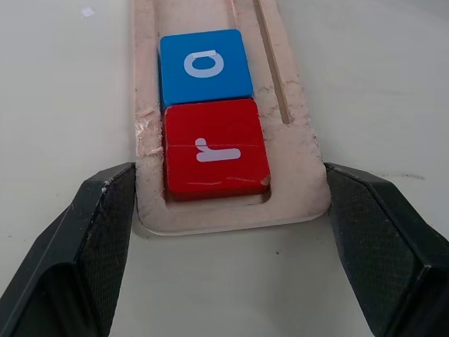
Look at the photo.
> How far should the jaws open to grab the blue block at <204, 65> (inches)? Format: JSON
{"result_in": 1.2}
